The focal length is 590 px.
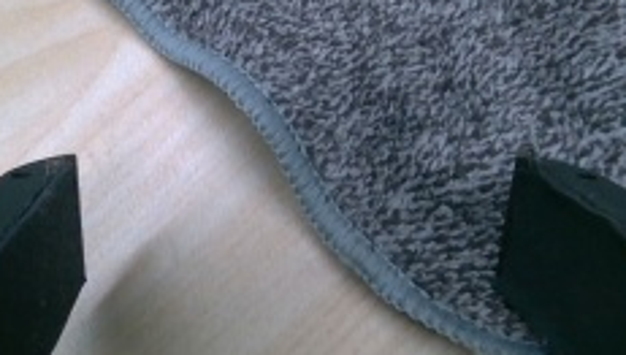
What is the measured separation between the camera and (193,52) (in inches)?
4.89

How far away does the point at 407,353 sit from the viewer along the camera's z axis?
0.105 metres

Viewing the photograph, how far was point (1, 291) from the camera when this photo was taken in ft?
0.212

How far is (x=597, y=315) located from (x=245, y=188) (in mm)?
64

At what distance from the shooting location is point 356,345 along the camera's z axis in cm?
10.6

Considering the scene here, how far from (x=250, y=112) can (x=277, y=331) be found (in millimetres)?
40

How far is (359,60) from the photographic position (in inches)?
4.29

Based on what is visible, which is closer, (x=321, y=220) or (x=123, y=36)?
(x=321, y=220)

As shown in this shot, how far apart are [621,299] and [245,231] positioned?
0.206 feet

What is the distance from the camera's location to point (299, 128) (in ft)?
0.338

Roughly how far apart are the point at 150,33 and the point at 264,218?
5.0cm

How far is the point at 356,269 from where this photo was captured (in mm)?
102

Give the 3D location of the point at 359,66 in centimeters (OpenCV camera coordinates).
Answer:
(0.8, -2.0, 10.8)

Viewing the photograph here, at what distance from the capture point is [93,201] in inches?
4.54

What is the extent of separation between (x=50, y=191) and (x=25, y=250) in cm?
1.0

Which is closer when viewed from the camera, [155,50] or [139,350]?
[139,350]

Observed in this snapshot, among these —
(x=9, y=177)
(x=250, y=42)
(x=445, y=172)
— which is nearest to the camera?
(x=9, y=177)

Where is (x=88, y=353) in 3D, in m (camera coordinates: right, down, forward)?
(-0.041, 0.032, 0.105)

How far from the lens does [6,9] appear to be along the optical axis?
0.435ft

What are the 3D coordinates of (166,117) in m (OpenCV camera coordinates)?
(-0.031, -0.013, 0.122)

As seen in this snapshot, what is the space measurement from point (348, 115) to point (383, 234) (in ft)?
0.071

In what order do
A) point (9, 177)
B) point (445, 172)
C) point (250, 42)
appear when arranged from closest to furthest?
point (9, 177) < point (445, 172) < point (250, 42)

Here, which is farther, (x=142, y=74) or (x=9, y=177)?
(x=142, y=74)
